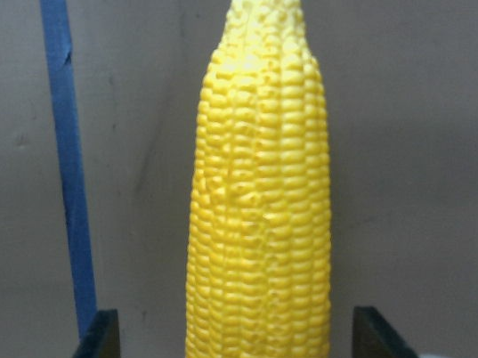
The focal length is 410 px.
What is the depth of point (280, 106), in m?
0.119
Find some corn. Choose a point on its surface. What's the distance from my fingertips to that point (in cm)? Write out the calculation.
Where the fingertips would meet: at (232, 320), depth ≈ 16.0 cm
Corn: at (258, 264), depth ≈ 12.3 cm
Ahead = object depth − fingertip depth = 12.3 − 16.0 = -3.7 cm
Right of the fingertips ≈ 0.5 cm
Down from the fingertips ≈ -3.1 cm
Distance = √(ahead² + right² + down²) = √((-3.7)² + 0.5² + (-3.1)²) = 4.9 cm
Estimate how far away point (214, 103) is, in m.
0.125
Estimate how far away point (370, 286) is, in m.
0.169
